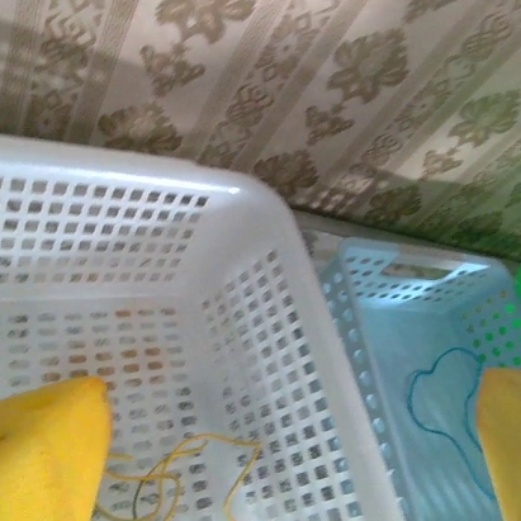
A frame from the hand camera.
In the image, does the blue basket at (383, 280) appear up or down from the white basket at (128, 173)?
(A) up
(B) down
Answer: (B) down
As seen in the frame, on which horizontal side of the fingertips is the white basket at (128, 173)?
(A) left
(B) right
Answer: (A) left
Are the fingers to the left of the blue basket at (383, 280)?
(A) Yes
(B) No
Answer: (A) Yes
